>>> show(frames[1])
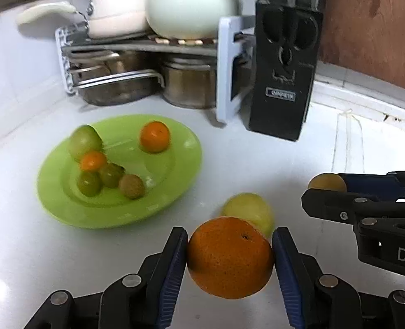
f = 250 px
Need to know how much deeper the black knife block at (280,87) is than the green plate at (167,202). Estimated 9 centimeters.
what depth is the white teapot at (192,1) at 30 centimeters, roughly.
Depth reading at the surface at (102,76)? Around 43 centimeters.
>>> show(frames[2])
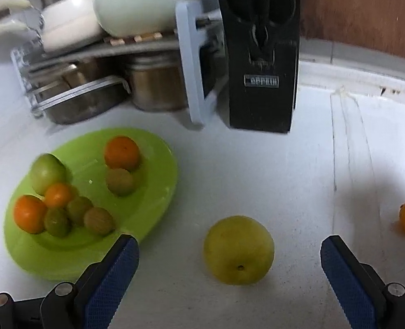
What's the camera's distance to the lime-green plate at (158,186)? Somewhere near 25 centimeters.
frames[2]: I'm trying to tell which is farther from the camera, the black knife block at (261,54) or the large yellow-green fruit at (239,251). The black knife block, I'd say.
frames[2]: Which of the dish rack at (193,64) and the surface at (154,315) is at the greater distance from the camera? The dish rack at (193,64) is deeper.
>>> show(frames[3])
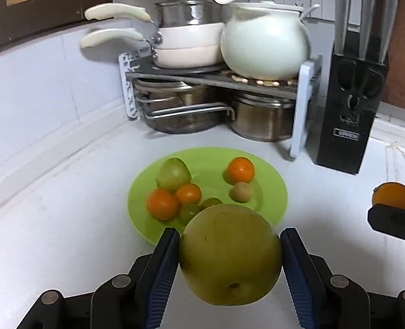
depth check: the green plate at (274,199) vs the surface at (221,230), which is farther That would be the green plate at (274,199).
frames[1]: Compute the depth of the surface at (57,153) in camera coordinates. That's 32 centimeters.
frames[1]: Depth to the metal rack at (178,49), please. Approximately 34 centimeters.
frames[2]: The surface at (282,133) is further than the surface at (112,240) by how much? 11 centimeters.
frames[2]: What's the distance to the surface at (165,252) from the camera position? Somewhere near 20 centimeters.
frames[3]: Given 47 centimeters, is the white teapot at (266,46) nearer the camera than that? yes
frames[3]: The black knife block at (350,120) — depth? It's about 35 centimeters away.
